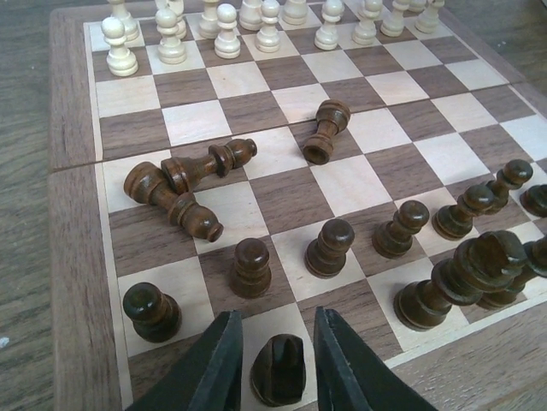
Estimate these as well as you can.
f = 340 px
The fingertips would draw level with the tall dark brown wooden chessman at pixel [147, 186] after a forward move of 5 centimetres.
Looking at the board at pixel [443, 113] and the dark pawn at pixel [152, 312], the one closer to the robot's fingers is the dark pawn.
For alignment with the tall dark brown wooden chessman at pixel [147, 186], the direction of travel is left.
In the gripper's camera frame, the direction toward the tall dark brown wooden chessman at pixel [147, 186] is up.
